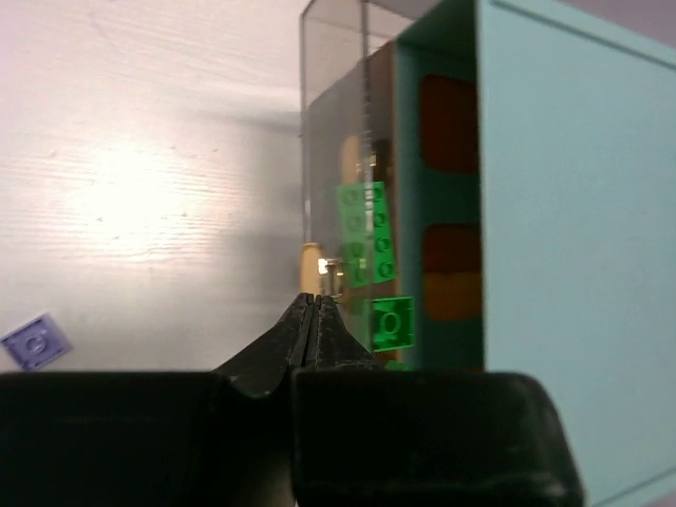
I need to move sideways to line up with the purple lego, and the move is 220 mm left.
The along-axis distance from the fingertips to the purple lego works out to 62 mm.
